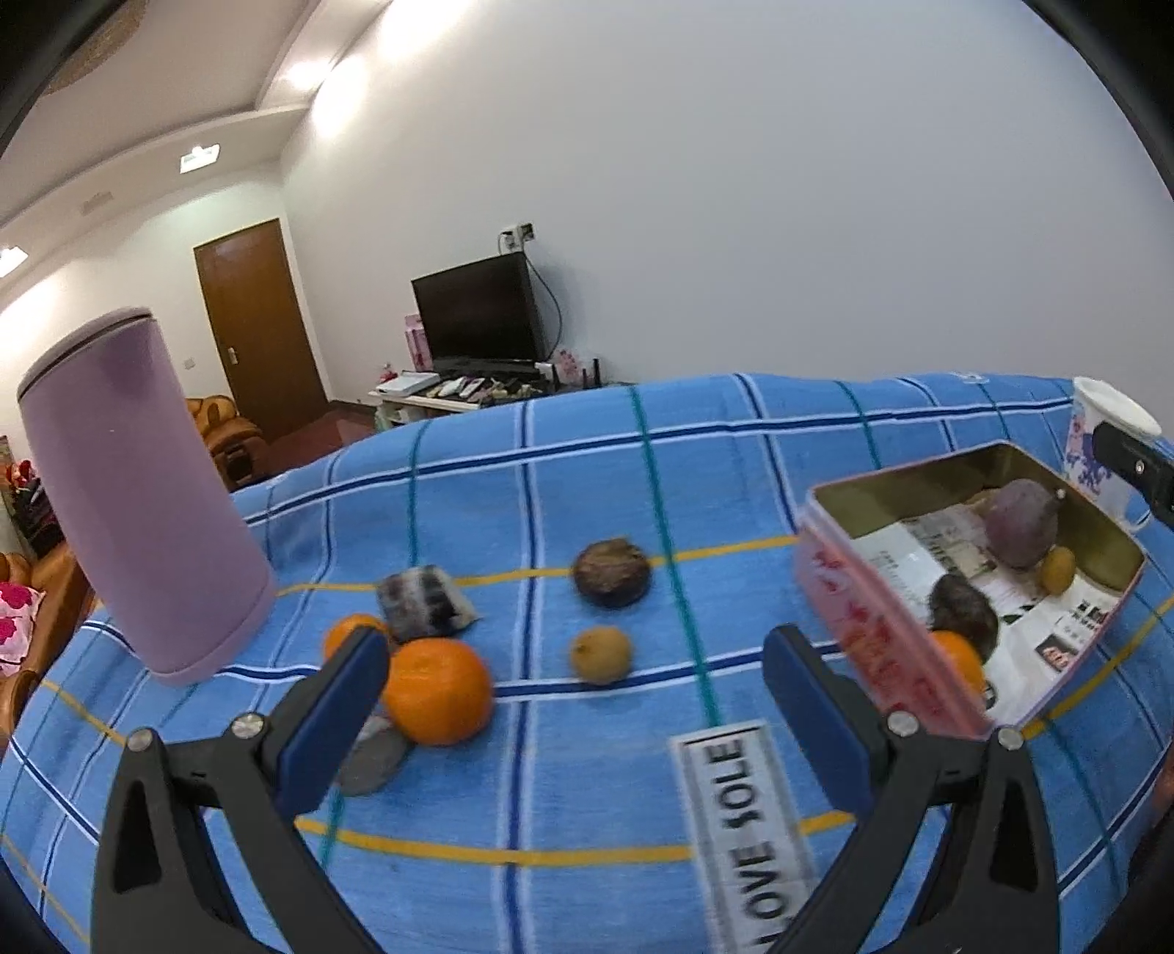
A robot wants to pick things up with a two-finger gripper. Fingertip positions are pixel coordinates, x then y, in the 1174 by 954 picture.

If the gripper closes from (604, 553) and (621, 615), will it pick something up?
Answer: Yes

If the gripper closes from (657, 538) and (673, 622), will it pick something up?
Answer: No

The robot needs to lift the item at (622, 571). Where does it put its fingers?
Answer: [[548, 591], [674, 568]]

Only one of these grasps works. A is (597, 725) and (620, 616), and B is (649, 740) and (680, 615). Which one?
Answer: A

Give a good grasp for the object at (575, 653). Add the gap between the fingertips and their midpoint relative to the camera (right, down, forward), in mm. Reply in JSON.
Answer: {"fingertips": [[561, 695], [640, 635]], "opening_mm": 46, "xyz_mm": [12, 70, 185]}

